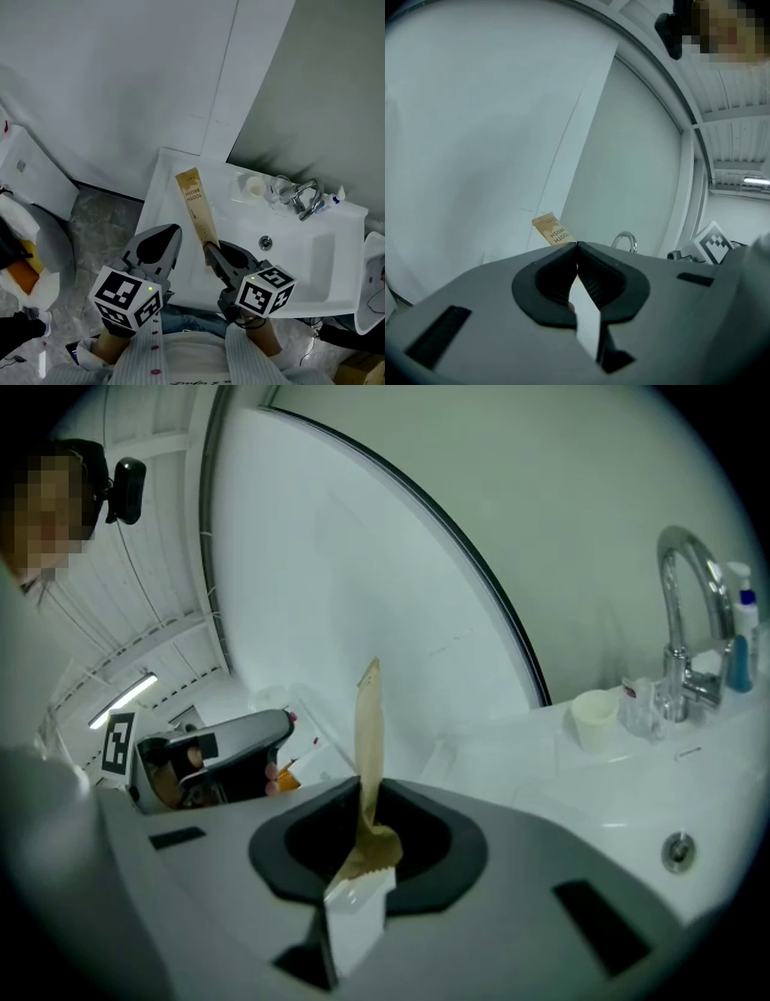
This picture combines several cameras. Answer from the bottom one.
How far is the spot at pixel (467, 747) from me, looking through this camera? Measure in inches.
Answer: I'd say 16 in.
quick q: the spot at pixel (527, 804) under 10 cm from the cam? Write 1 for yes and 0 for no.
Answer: 0
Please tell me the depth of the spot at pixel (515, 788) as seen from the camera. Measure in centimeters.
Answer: 23 cm from the camera.
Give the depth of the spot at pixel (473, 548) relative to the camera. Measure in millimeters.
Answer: Roughly 316 mm.
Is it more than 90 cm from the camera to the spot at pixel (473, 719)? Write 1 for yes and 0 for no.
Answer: 0
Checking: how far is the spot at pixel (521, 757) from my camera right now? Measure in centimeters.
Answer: 27 cm from the camera.
